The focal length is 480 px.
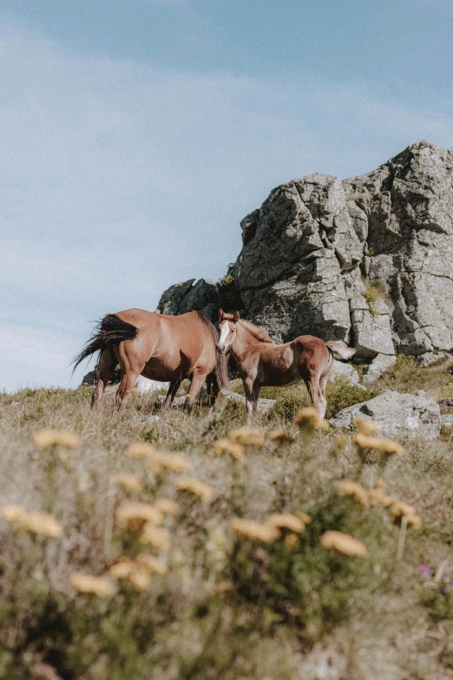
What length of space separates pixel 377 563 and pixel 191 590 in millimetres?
1078

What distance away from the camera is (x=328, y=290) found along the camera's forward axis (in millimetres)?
25594

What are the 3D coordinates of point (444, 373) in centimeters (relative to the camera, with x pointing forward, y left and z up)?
(2503, -1140, -172)

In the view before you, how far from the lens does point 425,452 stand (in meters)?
6.06

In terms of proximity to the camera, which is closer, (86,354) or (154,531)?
(154,531)

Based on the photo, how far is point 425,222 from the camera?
3061cm

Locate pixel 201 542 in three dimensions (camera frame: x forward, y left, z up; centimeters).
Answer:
(251, 13, -106)

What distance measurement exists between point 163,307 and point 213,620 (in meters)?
31.9

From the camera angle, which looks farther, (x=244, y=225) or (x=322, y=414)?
(x=244, y=225)

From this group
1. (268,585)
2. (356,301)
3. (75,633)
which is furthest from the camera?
(356,301)

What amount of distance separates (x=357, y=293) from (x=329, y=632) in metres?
26.0

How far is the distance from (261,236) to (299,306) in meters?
5.43

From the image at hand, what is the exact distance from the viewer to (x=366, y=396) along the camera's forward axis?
46.9 ft

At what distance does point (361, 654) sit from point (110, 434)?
338cm

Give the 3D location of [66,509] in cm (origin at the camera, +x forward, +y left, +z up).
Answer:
(234, 78, -83)

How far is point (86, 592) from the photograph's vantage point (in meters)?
1.76

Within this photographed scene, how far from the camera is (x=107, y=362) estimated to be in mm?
8445

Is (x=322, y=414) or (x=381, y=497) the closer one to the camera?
(x=381, y=497)

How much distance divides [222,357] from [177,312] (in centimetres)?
2139

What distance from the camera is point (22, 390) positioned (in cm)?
1309

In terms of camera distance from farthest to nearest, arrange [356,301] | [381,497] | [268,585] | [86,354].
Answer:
[356,301], [86,354], [381,497], [268,585]

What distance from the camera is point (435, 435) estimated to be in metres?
9.97

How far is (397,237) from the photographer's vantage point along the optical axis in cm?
3095
